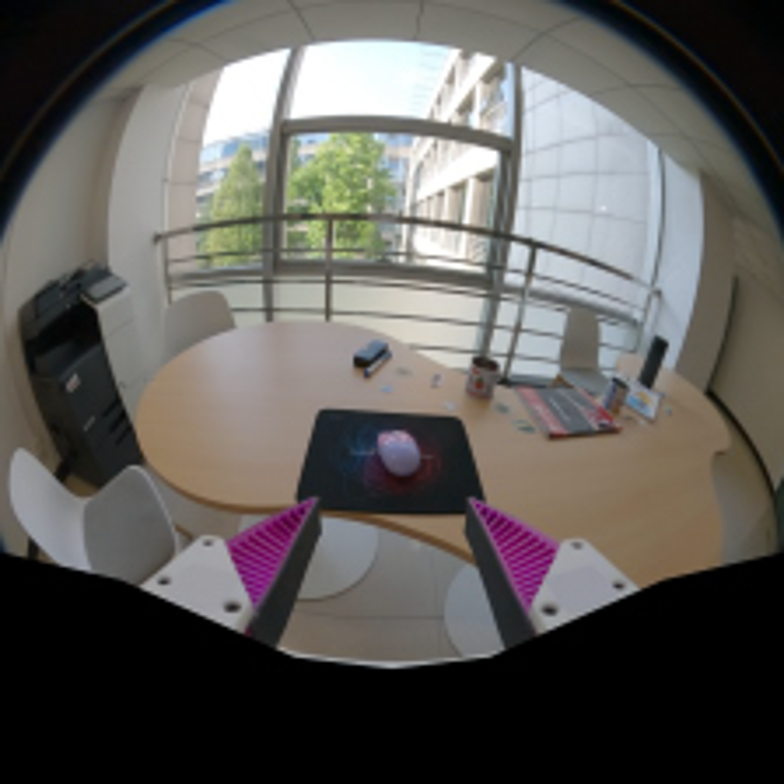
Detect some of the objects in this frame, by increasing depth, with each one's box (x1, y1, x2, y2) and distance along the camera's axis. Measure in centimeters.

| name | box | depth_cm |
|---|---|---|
| white computer mouse | [378, 430, 420, 476] | 49.1 |
| black mouse pad | [298, 410, 483, 514] | 49.7 |
| mug | [466, 357, 500, 399] | 68.1 |
| red magazine | [514, 385, 623, 438] | 69.6 |
| black phone | [354, 340, 388, 368] | 81.2 |
| white chair | [238, 514, 378, 602] | 108.8 |
| white chair | [164, 290, 234, 360] | 116.9 |
| white chair | [560, 308, 609, 396] | 160.4 |

